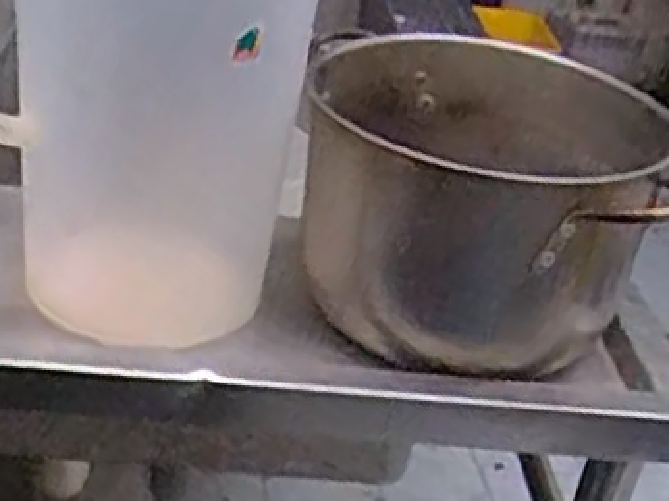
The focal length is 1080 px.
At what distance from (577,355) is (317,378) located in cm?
20.4

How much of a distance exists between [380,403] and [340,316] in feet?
0.294

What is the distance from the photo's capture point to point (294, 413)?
26.83 inches

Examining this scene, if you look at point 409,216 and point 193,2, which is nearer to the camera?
point 193,2

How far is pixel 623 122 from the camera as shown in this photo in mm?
809

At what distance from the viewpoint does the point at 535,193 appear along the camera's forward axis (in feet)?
2.118

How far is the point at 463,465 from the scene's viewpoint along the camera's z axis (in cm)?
190.1

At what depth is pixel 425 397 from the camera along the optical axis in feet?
2.262

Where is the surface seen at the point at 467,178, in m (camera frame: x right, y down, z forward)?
(0.078, -0.043, 0.636)

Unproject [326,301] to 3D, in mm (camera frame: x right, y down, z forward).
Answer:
(-5, 36, 763)

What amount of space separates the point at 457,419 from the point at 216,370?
0.524 feet

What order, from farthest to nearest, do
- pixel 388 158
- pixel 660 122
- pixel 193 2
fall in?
pixel 660 122 > pixel 388 158 > pixel 193 2

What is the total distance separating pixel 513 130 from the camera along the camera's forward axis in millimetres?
868

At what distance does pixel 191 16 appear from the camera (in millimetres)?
609

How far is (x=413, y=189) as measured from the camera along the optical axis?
684mm

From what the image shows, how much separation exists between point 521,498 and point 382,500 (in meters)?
0.237

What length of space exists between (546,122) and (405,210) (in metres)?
0.198

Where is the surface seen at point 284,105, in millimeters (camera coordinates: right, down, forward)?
(-31, -91, 676)

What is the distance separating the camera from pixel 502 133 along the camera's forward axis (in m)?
0.873

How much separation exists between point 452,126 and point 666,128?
0.605ft

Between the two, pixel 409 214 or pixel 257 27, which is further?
pixel 409 214

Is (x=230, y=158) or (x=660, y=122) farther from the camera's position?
(x=660, y=122)

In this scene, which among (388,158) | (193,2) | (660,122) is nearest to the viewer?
(193,2)
